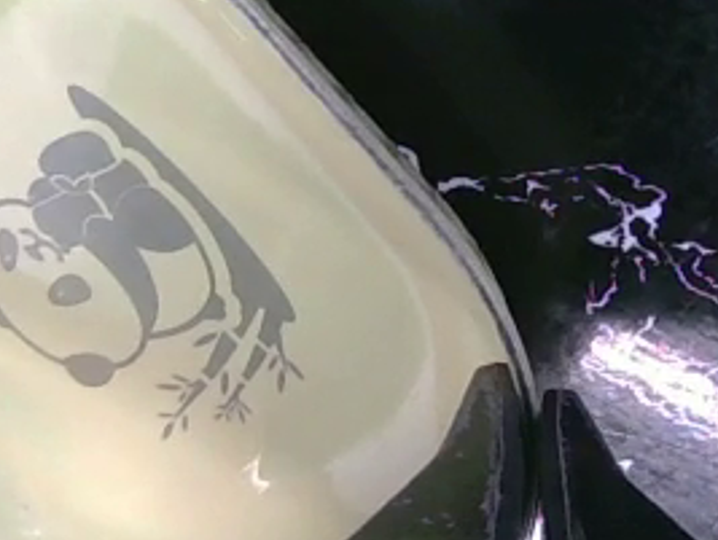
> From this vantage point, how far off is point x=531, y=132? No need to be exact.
approx. 6 inches
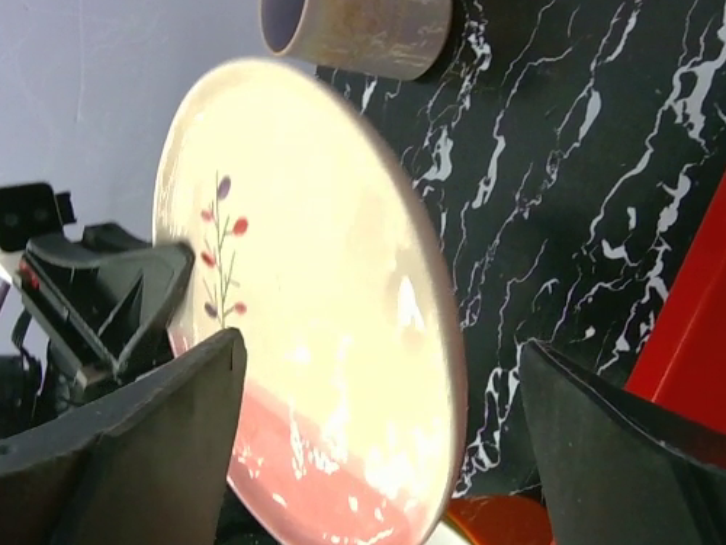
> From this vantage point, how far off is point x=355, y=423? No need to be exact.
approx. 8 inches
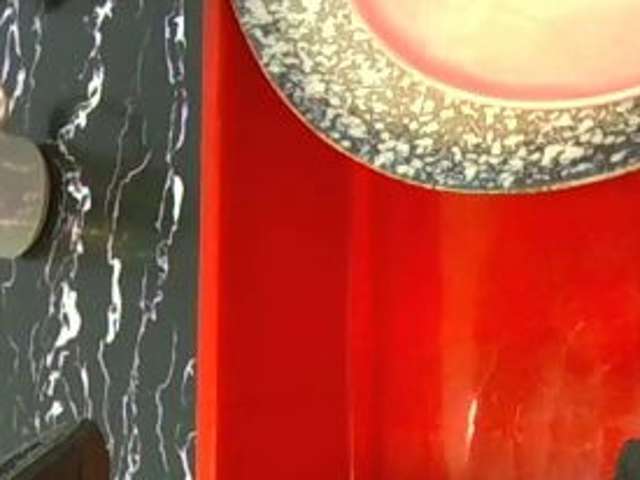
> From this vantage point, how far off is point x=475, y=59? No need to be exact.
approx. 13 inches
